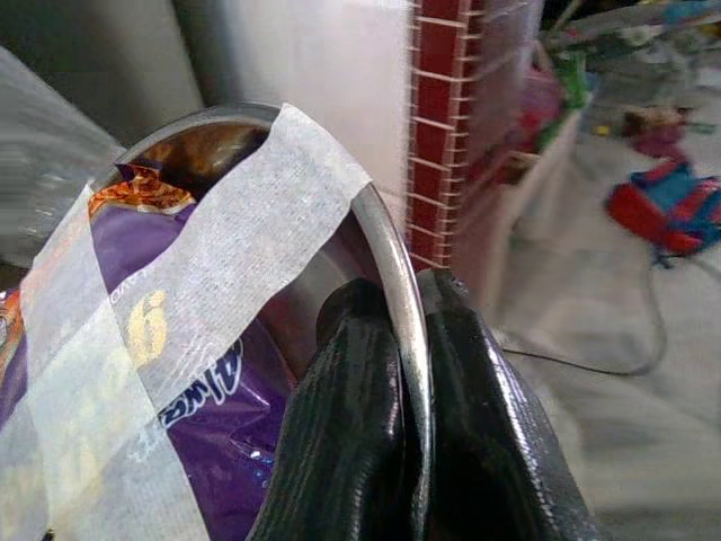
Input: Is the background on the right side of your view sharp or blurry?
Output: Somewhat blurry
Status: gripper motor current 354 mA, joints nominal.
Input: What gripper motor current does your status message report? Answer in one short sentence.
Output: The gripper motor current is 354 mA.
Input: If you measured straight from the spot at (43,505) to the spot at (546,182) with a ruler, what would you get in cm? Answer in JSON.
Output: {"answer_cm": 114.4}
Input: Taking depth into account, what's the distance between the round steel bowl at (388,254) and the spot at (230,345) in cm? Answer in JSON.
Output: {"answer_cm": 4.3}
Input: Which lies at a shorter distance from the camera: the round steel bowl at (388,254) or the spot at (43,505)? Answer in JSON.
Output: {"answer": "round steel bowl at (388,254)"}
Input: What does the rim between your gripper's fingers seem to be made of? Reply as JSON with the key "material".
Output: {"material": "metal"}
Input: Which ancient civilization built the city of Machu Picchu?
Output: The Inca
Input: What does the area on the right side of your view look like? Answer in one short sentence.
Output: It is a pale surface with colourful items scattered on it and a thin dark cable.
